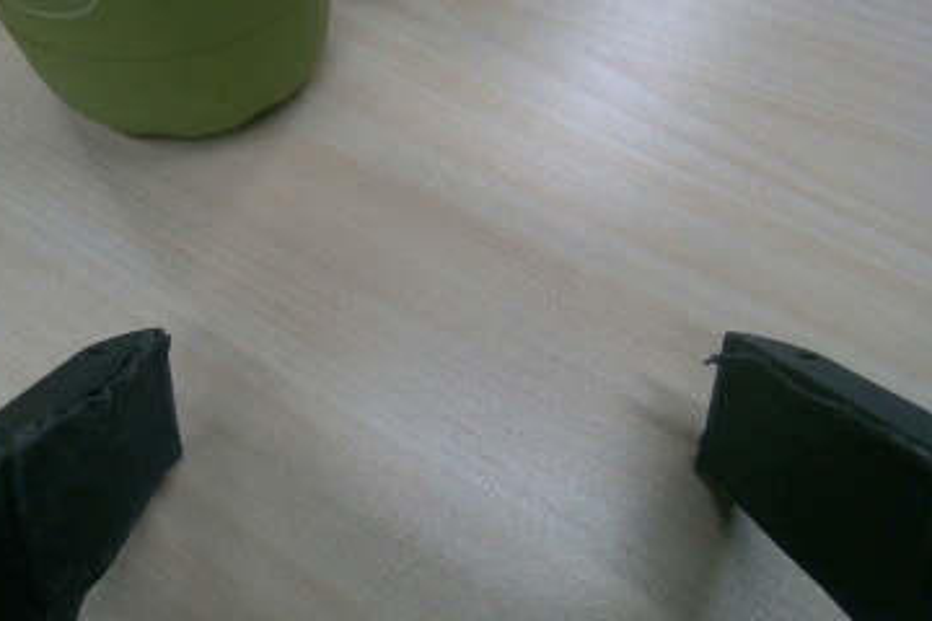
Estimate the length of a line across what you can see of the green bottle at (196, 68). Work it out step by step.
True size ≈ 5.7 cm
Endpoints: (34, 68), (311, 68)
Apparent size = 311 - 34 = 277 px
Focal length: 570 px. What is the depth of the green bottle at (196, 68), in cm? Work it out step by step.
Depth = focal length × true size / apparent size = 570 × 5.7 / 277 = 11.7 cm
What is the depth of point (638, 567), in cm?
9.1
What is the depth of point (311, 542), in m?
0.092
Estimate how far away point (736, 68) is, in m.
0.145
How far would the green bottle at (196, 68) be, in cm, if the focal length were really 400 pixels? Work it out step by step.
Depth = focal length × true size / apparent size = 400 × 5.7 / 277 = 8.2 cm
